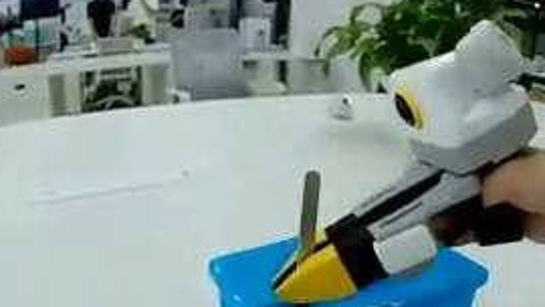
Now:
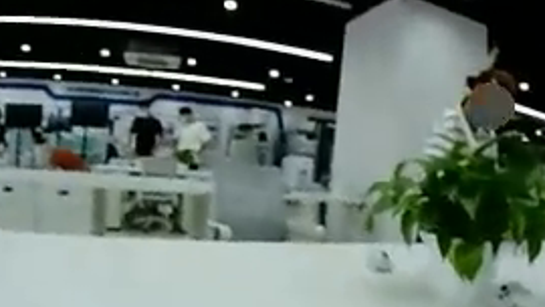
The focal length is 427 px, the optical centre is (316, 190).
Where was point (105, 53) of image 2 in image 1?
out of view
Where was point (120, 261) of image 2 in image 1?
[75, 139]
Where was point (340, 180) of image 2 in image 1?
[298, 39]
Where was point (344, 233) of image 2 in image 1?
[305, 88]
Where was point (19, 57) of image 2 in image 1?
out of view
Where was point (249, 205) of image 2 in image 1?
[207, 69]
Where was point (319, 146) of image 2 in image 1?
[277, 7]
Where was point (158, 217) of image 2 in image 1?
[118, 95]
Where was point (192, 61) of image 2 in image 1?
out of view
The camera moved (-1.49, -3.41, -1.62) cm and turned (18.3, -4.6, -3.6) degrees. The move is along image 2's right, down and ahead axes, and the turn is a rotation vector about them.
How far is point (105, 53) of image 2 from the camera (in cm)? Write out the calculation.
In image 1: out of view, so can't triangulate
Depth by eye ≈ 492.4 cm
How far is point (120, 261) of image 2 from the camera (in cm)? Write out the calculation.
In image 1: (75, 139)
Lens distortion: too large to triangulate
Depth by eye ≈ 82.3 cm
